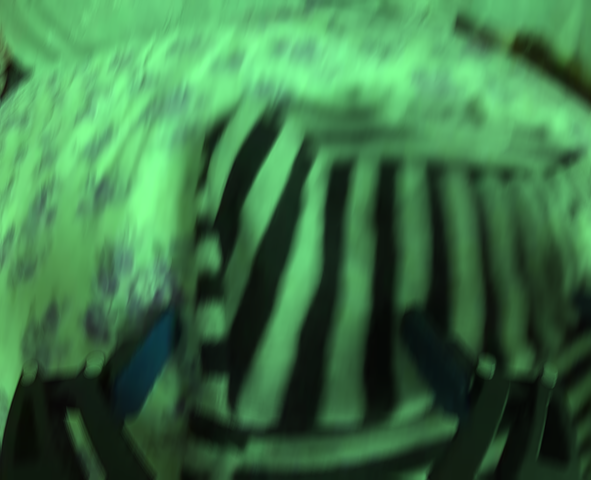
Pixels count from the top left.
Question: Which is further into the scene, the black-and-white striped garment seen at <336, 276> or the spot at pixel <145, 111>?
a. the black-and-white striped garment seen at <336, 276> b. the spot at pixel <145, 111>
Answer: b. the spot at pixel <145, 111>

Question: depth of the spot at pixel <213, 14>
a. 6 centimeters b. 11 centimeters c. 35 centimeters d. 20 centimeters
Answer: c. 35 centimeters

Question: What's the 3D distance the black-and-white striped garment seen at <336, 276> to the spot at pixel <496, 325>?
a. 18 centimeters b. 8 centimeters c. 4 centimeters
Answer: b. 8 centimeters

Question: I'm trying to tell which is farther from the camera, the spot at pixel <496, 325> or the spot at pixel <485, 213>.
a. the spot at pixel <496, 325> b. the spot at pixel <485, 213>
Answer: b. the spot at pixel <485, 213>

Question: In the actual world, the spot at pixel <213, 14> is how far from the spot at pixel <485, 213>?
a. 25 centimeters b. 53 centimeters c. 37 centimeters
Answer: b. 53 centimeters

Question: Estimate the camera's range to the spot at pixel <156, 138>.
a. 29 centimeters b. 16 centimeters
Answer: b. 16 centimeters

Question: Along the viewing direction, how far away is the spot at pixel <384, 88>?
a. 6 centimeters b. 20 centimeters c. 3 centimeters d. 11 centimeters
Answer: b. 20 centimeters

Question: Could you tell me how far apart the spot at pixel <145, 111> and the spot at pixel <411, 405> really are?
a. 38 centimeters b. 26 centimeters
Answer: b. 26 centimeters

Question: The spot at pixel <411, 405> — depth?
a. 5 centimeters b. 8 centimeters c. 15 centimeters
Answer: b. 8 centimeters

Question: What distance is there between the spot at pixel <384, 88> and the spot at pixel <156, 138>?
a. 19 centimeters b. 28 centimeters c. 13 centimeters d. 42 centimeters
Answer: a. 19 centimeters

